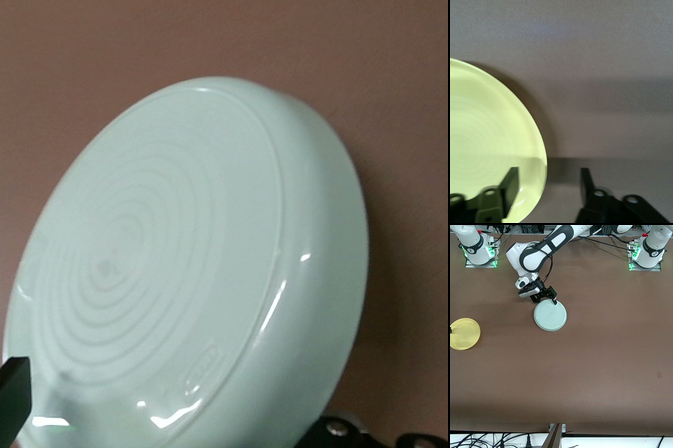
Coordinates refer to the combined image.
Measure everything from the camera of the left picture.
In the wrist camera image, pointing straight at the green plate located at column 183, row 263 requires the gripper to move up.
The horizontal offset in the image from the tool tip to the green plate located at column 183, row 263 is 1.3 centimetres right.
